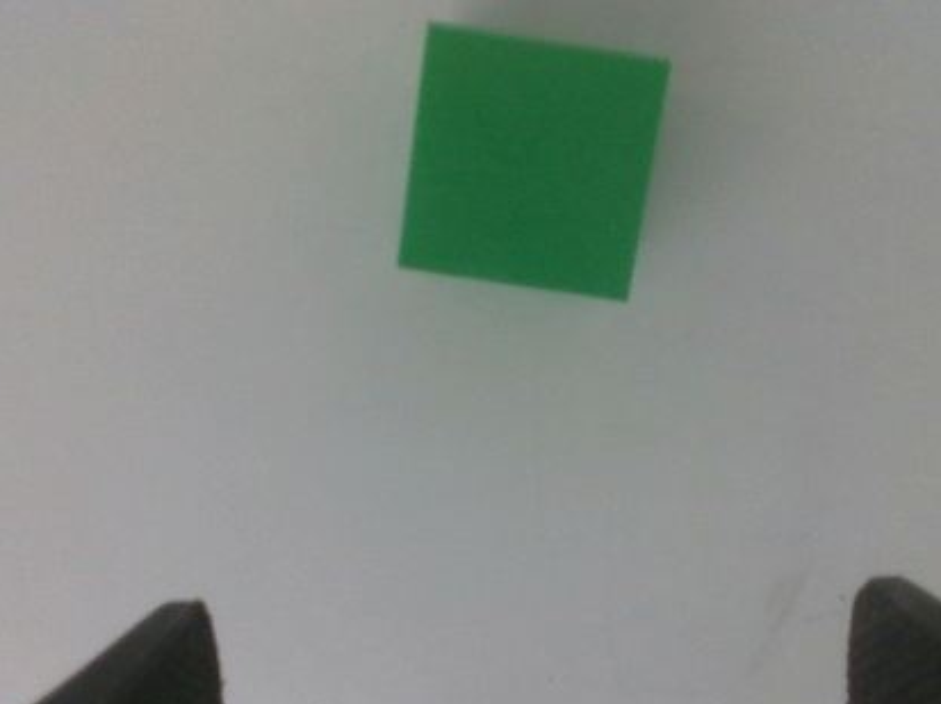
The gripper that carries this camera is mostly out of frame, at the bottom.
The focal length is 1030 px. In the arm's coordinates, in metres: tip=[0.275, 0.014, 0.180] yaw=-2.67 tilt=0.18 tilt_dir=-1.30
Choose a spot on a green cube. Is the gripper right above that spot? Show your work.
Green cube: at (536, 110)
Spot straight below the gripper: (504, 417)
Offset right in the image ≈ 0.007 m
Offset up in the image ≈ 0.073 m
Image right, in the arm's axes = (cos(yaw), sin(yaw)) = (cos(-2.67), sin(-2.67)) = (-0.891, -0.454)
Image up, in the arm's axes = (-sin(yaw), cos(yaw)) = (0.454, -0.891)
Move = offset right * image right + offset up * image up = 0.007 * (-0.891, -0.454) + 0.073 * (0.454, -0.891) = (0.027, -0.068) m
New position = tip + move = (0.275, 0.014) + (0.027, -0.068) = (0.302, -0.054) m
Length of the move = sqrt(0.027^2 + (-0.068)^2) = 0.073 m
Lined up (within 0.02 m)? 0.073 >= 0.02, so no
